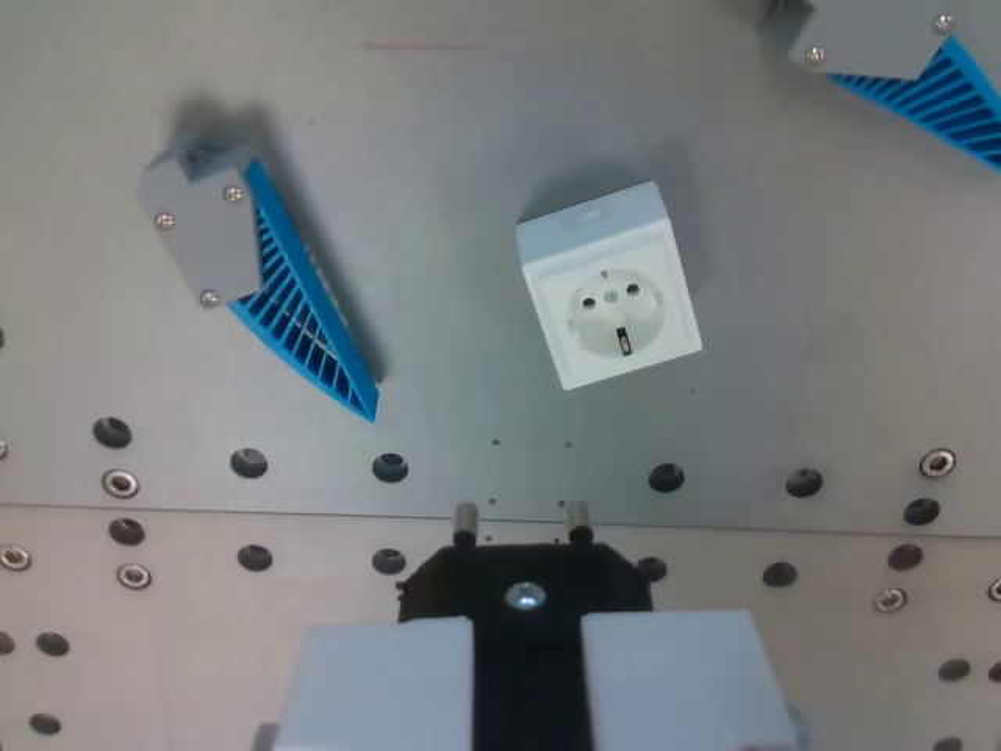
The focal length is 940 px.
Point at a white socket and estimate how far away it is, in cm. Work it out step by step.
Position in the image: (599, 258)
Edge pixels: (583, 203), (634, 369)
Apparent size = √((634 − 583)² + (369 − 203)²) = 174 px
Actual size ≈ 7.4 cm
Depth = focal length × actual size / apparent size = 940 × 7.4 / 174 = 40.0 cm
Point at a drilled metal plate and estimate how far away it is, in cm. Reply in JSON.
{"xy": [415, 129], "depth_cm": 39.1}
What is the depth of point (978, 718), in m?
0.571
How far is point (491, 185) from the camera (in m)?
0.404
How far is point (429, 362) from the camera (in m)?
0.445
